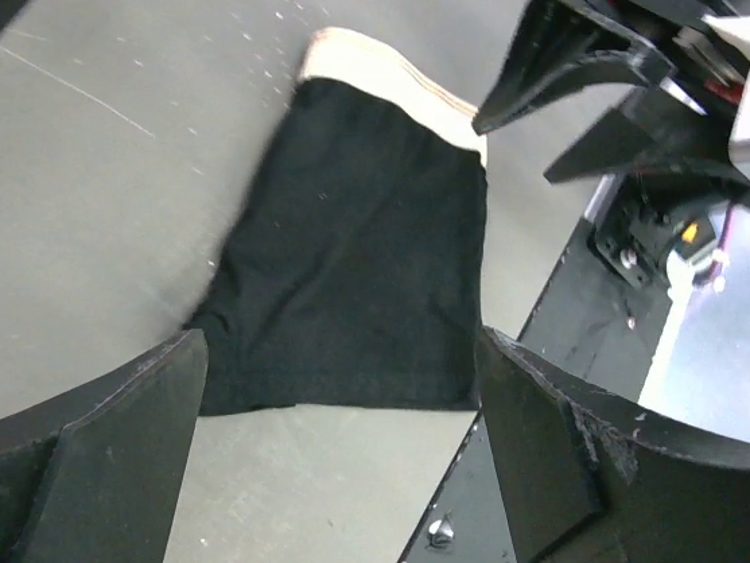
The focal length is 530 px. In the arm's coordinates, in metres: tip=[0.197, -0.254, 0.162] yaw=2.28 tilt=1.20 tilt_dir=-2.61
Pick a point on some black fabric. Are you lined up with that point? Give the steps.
Black fabric: at (344, 298)
Where the gripper would land, going straight down: (233, 382)
Offset right in the picture ~ 0.067 m
Offset up in the picture ~ 0.053 m
Picture right, in the arm's axes = (cos(yaw), sin(yaw)) = (cos(2.28), sin(2.28)) = (-0.651, 0.759)
Picture up, in the arm's axes = (-sin(yaw), cos(yaw)) = (-0.759, -0.651)
Move = offset right * picture right + offset up * picture up = 0.067 * (-0.651, 0.759) + 0.053 * (-0.759, -0.651) = (-0.084, 0.016) m
New position = tip + move = (0.197, -0.254) + (-0.084, 0.016) = (0.113, -0.238) m
Length of the move = sqrt((-0.084)**2 + 0.016**2) = 0.086 m
Lined up (within 0.02 m)? 0.086 >= 0.02, so no
